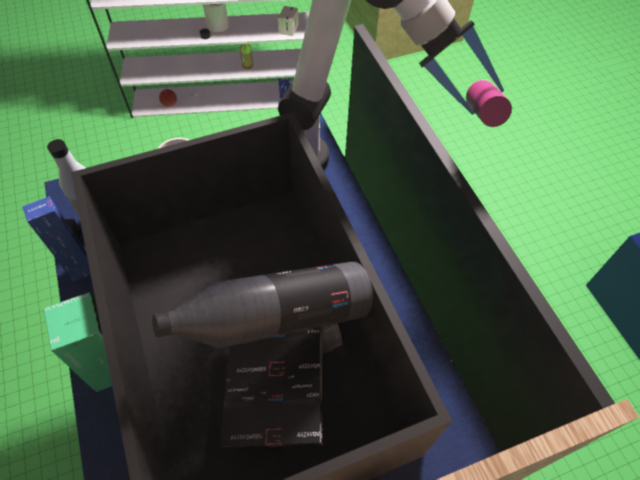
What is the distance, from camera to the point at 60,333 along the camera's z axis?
791mm

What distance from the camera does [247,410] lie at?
0.844 metres

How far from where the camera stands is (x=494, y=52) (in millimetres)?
2640

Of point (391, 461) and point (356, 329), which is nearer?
point (391, 461)

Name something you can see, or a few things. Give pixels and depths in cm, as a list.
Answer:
- cylinder (488,103): 85.9 cm

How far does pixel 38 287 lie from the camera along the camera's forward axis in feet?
6.310

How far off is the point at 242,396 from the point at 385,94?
654 millimetres

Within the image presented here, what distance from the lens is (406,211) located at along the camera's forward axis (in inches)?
47.06

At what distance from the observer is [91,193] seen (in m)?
0.959

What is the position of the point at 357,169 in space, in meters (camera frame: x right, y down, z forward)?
(0.099, -0.186, 1.440)

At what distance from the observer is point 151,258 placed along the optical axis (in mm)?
1082

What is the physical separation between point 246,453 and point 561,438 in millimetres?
518

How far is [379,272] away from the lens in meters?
1.074

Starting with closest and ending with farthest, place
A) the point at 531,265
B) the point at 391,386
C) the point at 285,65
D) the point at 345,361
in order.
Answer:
the point at 391,386, the point at 345,361, the point at 531,265, the point at 285,65

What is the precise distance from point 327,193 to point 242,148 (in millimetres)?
212

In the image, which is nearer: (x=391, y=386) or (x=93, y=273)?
(x=93, y=273)

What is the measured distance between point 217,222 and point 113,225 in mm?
203

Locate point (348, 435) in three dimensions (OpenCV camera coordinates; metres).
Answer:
(0.047, 0.324, 0.902)
